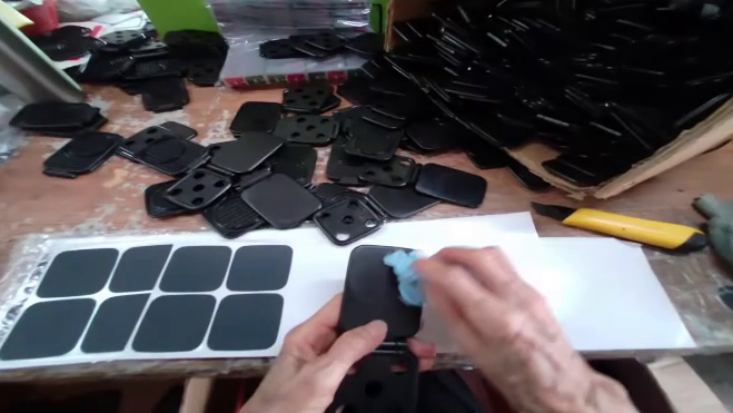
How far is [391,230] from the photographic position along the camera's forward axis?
14.18 inches

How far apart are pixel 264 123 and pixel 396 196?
23.4 centimetres

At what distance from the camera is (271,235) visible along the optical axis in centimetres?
36.4

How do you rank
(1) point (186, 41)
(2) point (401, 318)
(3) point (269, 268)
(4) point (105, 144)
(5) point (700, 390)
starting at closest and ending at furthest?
1. (2) point (401, 318)
2. (3) point (269, 268)
3. (4) point (105, 144)
4. (1) point (186, 41)
5. (5) point (700, 390)

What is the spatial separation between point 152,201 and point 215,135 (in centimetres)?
13.8

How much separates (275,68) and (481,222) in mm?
413

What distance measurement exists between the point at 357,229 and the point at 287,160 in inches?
5.68

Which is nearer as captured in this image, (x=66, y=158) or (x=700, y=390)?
(x=66, y=158)

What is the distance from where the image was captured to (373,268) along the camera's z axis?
267 mm

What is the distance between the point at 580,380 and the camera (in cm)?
20.8

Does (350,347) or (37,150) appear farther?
(37,150)

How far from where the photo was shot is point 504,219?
363 millimetres

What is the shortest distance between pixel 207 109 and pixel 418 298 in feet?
1.454

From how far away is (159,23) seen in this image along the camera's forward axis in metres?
0.532

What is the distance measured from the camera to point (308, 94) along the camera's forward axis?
0.481 meters

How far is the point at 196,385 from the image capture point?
439mm

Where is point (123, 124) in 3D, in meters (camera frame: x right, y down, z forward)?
(-0.325, -0.147, 0.480)

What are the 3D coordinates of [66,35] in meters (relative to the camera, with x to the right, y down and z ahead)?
(-0.484, -0.367, 0.558)

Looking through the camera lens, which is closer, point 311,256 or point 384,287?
point 384,287

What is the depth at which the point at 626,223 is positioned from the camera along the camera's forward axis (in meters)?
0.349

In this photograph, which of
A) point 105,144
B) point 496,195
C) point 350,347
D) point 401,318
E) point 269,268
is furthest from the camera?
point 105,144

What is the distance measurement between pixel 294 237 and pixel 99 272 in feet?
0.578

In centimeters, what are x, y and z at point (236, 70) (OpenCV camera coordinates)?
(-18.8, -26.4, 49.6)
